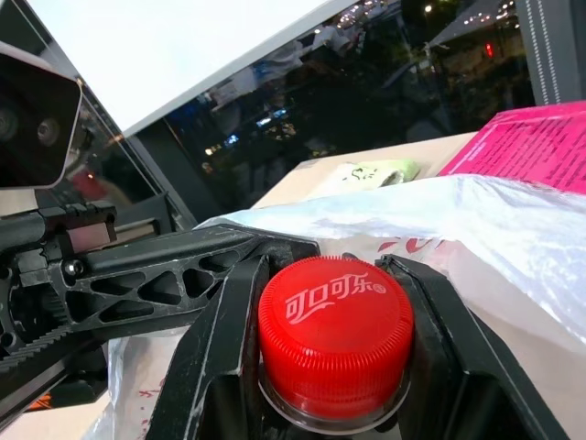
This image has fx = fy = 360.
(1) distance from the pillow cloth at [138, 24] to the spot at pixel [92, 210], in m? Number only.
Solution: No pillow cloth visible
